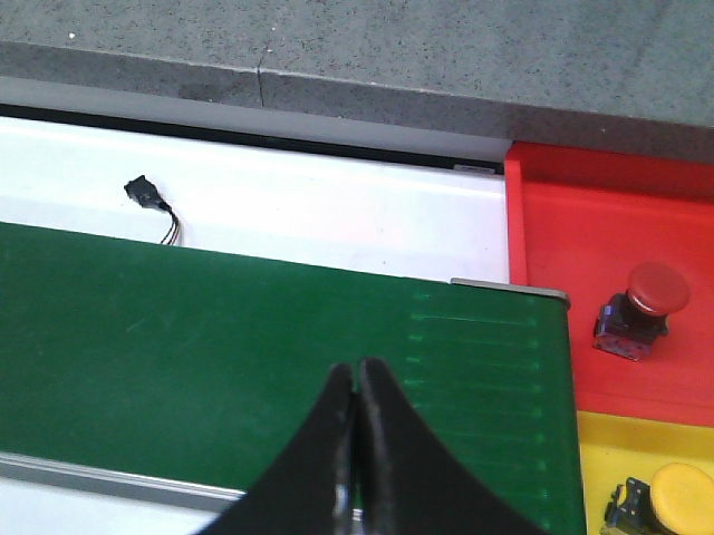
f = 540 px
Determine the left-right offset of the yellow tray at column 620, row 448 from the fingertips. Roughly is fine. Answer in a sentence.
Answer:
It comes to 175 mm right.
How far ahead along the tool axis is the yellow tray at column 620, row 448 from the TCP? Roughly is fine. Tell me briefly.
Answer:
196 mm from the fingertips.
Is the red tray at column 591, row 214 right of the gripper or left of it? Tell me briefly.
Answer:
Right, no doubt.
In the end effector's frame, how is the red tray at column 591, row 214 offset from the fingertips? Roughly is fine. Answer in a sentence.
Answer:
In the gripper frame, the offset from the fingertips to the red tray at column 591, row 214 is 210 mm right, 66 mm down and 367 mm forward.
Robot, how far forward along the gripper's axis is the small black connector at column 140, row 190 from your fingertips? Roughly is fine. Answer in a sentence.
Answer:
I'd say 376 mm.
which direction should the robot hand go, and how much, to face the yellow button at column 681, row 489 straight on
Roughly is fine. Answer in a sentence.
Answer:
Move 166 mm right and 142 mm down.
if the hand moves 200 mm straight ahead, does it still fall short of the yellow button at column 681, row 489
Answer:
no
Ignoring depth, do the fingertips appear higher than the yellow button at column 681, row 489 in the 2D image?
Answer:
Yes.
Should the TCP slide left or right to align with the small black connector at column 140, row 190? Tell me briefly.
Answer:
Hmm, left.
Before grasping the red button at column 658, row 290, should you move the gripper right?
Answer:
yes
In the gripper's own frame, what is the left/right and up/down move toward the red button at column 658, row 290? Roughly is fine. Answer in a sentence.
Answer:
The gripper should go 194 mm right and 74 mm down.
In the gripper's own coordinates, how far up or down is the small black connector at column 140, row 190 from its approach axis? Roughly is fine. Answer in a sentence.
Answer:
It's 44 mm down in the gripper's frame.
